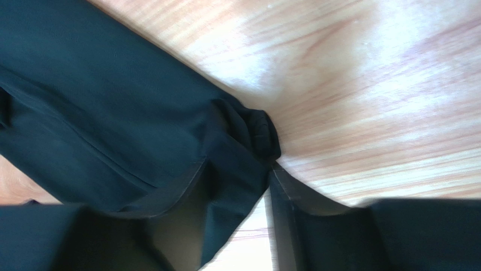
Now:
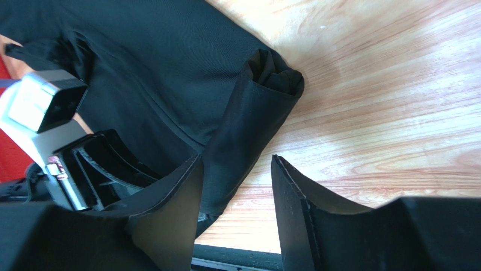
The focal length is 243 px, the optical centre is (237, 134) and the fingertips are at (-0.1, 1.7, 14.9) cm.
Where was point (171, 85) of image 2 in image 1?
[112, 126]
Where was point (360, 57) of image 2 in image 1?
[329, 110]
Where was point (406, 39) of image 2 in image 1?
[373, 94]
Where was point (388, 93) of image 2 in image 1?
[360, 145]
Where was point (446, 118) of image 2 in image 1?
[416, 167]
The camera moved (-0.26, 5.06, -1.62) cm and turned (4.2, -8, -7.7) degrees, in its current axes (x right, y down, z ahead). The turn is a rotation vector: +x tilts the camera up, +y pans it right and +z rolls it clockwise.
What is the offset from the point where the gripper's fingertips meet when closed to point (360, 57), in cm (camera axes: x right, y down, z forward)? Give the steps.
Same point in image 1: (329, 110)
Lens distortion: small
Corrected for the turn = (329, 110) rotated by (-4.2, 8, 7.7) degrees = (371, 143)
Parallax in y = 143 - 57 = 86 px
Pixels from centre = 143 - 134 = 9 px
Depth = (focal length · move down - pixels from centre · move ahead) / parallax = (243 · 5.06 - 9 · (-1.62)) / 86 = (1229.58 - (-14.58)) / 86 = 1244.16 / 86 = 14.5 cm
Right of the camera = (x - centre x) · depth / focal length = (360 - 237) · 14.5 / 243 = 7.3 cm
Down from the camera = (y - centre y) · depth / focal length = (57 - 134) · 14.5 / 243 = -4.6 cm
From the fingertips = (right, down, depth) - fingertips = (7.3, -4.6, 14.5) - (-0.1, 1.7, 14.9) = (7.4, -6.3, -0.4) cm
Between the fingers? no
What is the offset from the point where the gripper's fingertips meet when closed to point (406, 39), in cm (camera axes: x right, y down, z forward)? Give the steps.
Same point in image 1: (373, 94)
Lens distortion: small
Corrected for the turn = (373, 94) rotated by (-4.2, 8, 7.7) degrees = (424, 132)
Parallax in y = 132 - 39 = 93 px
Pixels from centre = 132 - 134 = -2 px
Depth = (focal length · move down - pixels from centre · move ahead) / parallax = (243 · 5.06 - (-2) · (-1.62)) / 93 = (1229.58 - 3.24) / 93 = 1226.34 / 93 = 13.2 cm
Right of the camera = (x - centre x) · depth / focal length = (406 - 237) · 13.2 / 243 = 9.2 cm
Down from the camera = (y - centre y) · depth / focal length = (39 - 134) · 13.2 / 243 = -5.2 cm
From the fingertips = (right, down, depth) - fingertips = (9.2, -5.2, 13.2) - (-0.1, 1.7, 14.9) = (9.3, -6.9, -1.7) cm
Between the fingers? no
